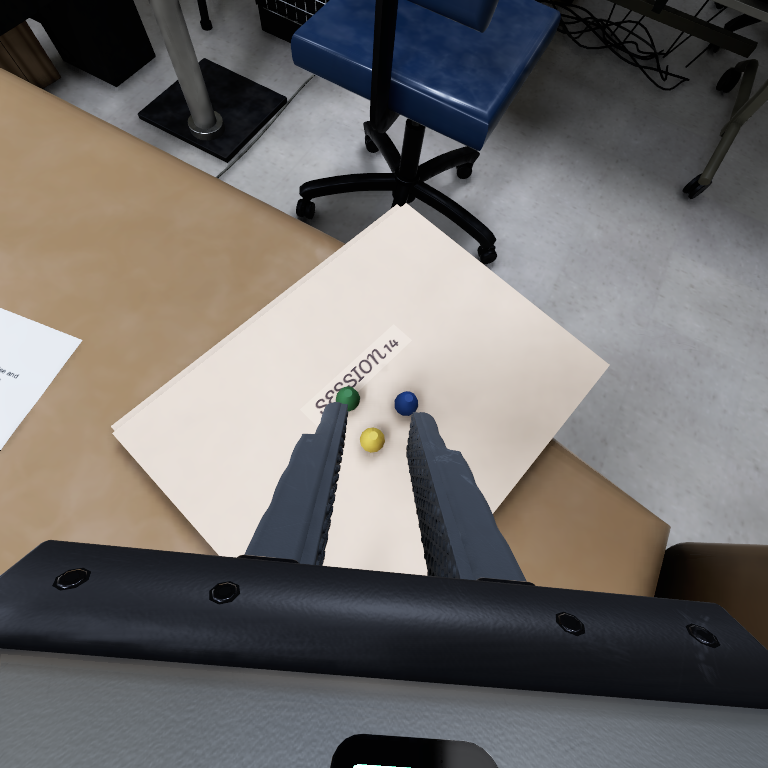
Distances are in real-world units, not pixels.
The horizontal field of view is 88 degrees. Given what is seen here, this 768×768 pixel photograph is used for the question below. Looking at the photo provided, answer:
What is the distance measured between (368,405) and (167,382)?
15.0 cm

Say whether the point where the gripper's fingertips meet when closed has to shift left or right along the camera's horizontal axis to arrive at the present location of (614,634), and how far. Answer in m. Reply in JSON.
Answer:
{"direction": "right", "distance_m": 0.042}

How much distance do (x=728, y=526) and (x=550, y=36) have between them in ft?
4.42

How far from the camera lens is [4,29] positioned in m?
1.15

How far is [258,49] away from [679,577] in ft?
7.00

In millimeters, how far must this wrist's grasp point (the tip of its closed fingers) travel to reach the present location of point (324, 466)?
75

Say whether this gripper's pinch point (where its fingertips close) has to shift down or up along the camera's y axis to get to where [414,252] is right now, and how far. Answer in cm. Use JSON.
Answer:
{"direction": "up", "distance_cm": 13.7}

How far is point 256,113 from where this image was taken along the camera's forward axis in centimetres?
146.0

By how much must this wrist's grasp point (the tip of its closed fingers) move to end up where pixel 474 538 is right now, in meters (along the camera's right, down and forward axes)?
(0.027, 0.017, -0.102)

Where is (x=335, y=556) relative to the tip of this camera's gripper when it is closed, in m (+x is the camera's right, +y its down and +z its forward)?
(-0.028, 0.087, 0.048)

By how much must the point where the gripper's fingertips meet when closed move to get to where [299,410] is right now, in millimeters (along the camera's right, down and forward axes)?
(-58, -4, 79)

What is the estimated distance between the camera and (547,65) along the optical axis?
1741 millimetres

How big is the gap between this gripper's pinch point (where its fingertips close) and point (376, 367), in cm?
10.2

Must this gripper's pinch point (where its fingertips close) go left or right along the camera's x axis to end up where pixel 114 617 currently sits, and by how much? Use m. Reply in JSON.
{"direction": "left", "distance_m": 0.036}

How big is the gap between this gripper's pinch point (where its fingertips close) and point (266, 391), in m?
0.12

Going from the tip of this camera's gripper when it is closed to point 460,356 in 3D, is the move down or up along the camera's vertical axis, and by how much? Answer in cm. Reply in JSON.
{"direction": "up", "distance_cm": 4.5}

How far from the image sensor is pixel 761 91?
132.7 centimetres

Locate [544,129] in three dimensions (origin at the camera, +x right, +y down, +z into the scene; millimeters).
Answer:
(647, -1026, 1596)

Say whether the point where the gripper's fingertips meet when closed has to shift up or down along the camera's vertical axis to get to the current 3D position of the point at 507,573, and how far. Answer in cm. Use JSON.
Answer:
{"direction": "down", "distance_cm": 2.1}

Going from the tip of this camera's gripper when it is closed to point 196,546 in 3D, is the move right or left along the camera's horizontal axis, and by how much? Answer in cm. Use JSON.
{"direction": "left", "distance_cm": 11.9}
